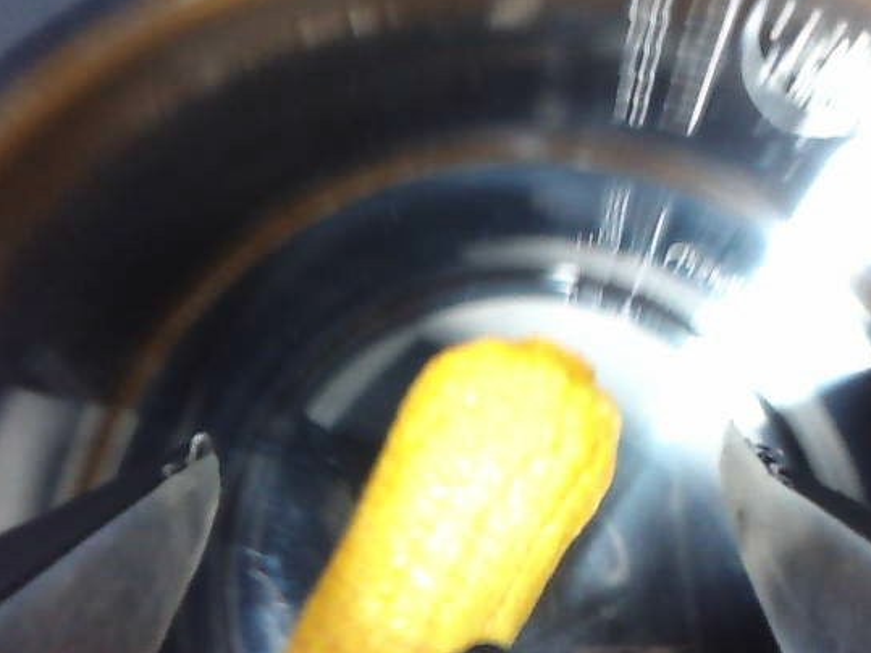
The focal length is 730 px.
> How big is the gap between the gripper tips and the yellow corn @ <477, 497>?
roughly 0.015 meters
